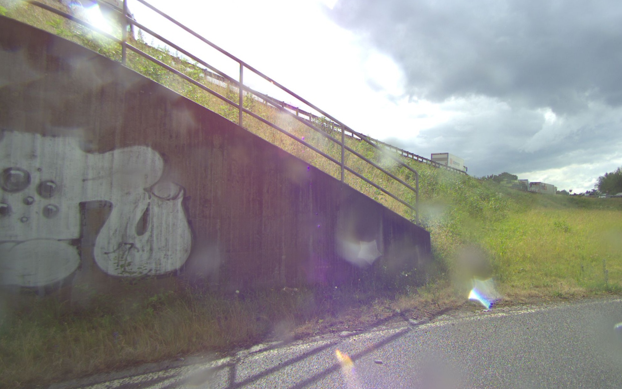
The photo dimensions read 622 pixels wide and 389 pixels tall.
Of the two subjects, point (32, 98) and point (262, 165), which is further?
point (262, 165)

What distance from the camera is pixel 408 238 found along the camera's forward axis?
6.98 metres

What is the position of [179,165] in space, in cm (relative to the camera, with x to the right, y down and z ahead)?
(-209, -43, 520)

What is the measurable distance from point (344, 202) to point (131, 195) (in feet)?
12.2

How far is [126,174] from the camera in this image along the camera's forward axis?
484cm

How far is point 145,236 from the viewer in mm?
4912

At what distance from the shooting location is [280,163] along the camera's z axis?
598 cm

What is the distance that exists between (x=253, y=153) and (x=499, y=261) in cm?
638

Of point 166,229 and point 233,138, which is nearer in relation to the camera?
point 166,229

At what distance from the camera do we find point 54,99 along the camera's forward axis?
4.41m

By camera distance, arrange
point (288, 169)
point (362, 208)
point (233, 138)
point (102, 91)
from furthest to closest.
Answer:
point (362, 208)
point (288, 169)
point (233, 138)
point (102, 91)

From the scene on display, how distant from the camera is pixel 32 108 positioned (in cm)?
430

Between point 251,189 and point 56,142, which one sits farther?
point 251,189

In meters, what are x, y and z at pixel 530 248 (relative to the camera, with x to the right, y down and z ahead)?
(6.41, 1.51, 9.44)

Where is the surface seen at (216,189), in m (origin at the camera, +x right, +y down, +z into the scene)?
(-1.58, -0.08, 5.46)

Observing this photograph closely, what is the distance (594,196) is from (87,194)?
104247 mm

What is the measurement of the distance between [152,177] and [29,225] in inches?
62.0

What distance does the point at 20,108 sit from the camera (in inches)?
168

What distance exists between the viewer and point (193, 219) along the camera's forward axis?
5261 millimetres

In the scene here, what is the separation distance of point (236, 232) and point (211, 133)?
1645 millimetres

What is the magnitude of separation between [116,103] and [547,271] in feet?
29.9

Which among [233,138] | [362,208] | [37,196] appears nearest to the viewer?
[37,196]

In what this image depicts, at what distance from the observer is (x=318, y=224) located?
244 inches
